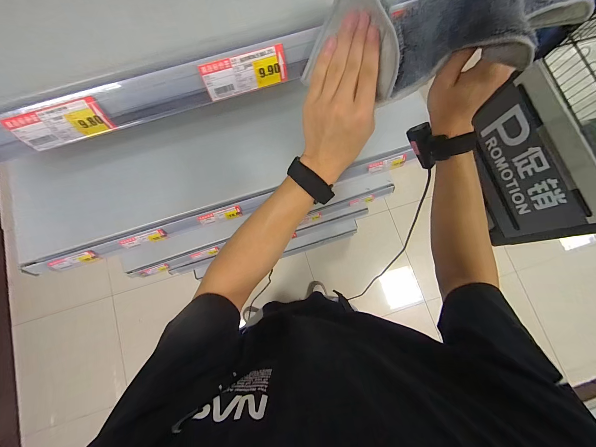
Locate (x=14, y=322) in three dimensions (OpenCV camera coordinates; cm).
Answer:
(-179.5, 62.8, 161.2)

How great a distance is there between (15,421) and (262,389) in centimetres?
236.7

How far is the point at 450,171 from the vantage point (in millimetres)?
369

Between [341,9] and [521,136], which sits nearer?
[341,9]

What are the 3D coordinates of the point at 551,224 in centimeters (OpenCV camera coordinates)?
(119.0, 0.7, 119.1)

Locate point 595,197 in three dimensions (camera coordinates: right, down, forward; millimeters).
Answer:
(1172, -102, 1003)

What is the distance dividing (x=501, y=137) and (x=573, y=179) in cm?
40.0

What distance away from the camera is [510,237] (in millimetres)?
1428

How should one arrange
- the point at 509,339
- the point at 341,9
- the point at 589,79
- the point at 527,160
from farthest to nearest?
the point at 527,160, the point at 589,79, the point at 509,339, the point at 341,9

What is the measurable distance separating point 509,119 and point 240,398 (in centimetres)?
164.3

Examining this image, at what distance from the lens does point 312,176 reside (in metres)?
0.335

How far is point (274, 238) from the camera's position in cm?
35.7

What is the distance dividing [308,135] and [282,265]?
1.329m

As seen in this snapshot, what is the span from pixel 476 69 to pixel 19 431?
2.688 m

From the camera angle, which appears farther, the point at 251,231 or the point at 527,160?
the point at 527,160

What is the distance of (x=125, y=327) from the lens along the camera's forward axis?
167.2cm

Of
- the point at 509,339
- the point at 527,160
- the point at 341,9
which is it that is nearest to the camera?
the point at 341,9

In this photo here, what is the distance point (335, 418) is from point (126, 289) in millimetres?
1840

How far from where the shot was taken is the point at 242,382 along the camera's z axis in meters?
0.261

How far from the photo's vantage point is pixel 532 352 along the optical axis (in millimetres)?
288

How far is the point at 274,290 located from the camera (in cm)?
157.4

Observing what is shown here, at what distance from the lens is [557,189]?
1.115 metres

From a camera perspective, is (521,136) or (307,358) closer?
(307,358)
